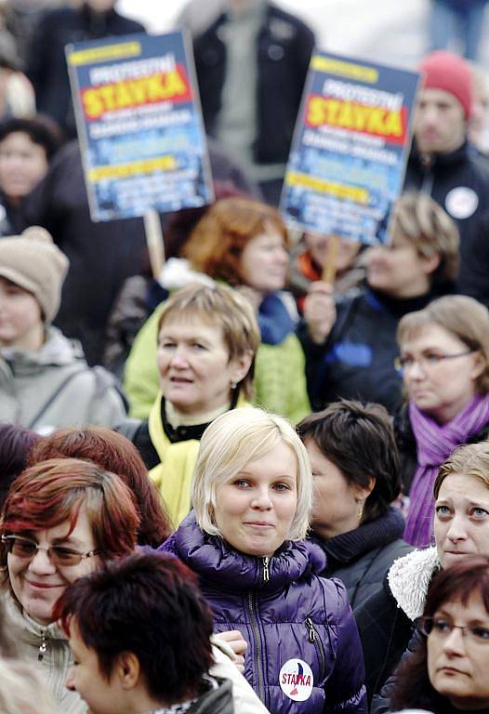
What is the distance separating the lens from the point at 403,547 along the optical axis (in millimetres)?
11250

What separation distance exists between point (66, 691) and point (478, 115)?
13043 mm

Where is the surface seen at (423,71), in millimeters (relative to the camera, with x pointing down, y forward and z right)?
(-1653, 18672, 1035)

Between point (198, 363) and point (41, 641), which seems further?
point (198, 363)

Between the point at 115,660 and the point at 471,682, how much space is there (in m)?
1.01

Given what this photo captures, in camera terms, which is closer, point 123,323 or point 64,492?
point 64,492

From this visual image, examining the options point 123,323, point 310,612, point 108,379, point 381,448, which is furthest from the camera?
point 123,323

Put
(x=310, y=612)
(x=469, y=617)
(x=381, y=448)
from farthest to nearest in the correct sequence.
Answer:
1. (x=381, y=448)
2. (x=310, y=612)
3. (x=469, y=617)

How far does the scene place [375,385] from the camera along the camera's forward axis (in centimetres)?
1505

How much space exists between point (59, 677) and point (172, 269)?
6.83 metres

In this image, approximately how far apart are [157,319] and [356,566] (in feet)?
9.88

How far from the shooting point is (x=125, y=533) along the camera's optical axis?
30.9ft

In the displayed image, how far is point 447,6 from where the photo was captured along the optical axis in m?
25.7

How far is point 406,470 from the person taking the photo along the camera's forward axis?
42.9 ft

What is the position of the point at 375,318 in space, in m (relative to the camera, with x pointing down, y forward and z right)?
(-0.19, 15.52, 0.63)

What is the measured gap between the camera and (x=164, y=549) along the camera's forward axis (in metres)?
9.89

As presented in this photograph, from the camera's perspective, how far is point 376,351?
15.3 meters

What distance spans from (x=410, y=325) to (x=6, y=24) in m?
12.2

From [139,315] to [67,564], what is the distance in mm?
7403

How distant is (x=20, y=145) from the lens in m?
19.4

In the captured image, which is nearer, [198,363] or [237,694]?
[237,694]

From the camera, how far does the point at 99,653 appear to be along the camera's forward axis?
7.75m

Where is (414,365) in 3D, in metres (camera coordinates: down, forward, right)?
(0.04, 13.09, 0.69)
